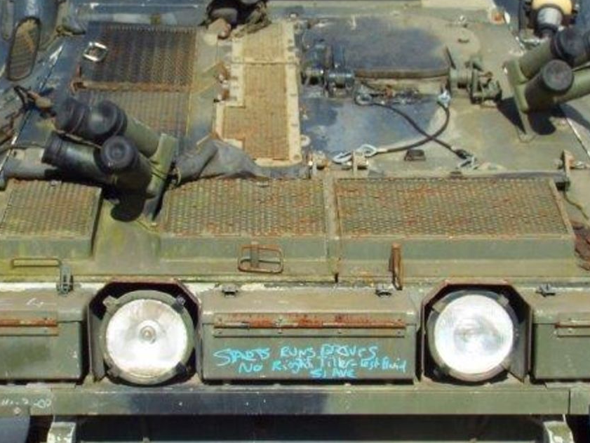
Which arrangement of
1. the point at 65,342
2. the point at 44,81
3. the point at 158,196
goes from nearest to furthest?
1. the point at 65,342
2. the point at 158,196
3. the point at 44,81

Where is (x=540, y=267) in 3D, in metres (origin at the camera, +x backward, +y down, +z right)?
(-4.69, 0.14, 0.77)

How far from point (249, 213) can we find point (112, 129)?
0.57 metres

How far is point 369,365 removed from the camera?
4.17 metres

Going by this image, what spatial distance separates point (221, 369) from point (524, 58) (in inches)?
78.8

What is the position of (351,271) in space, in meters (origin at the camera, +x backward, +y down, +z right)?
(-4.68, 0.16, 0.18)

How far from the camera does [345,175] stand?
5204mm

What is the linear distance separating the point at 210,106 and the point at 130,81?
340 mm

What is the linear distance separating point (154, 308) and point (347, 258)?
2.40 feet

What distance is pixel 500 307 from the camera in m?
4.28

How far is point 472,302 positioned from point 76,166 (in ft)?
4.41

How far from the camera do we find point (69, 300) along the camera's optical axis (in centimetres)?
429

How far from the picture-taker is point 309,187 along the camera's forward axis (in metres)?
5.09

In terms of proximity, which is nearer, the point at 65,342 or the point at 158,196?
the point at 65,342

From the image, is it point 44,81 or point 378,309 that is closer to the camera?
point 378,309

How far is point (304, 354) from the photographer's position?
4.16 meters

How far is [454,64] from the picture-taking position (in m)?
5.85

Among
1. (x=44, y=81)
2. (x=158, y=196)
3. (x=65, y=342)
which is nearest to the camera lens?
(x=65, y=342)

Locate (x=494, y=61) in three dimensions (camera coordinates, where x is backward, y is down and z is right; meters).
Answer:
(-5.89, -0.63, 0.79)

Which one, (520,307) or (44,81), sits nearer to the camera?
(520,307)

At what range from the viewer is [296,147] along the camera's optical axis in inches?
211

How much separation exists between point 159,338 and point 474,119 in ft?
5.98

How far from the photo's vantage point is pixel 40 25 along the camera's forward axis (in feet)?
20.0
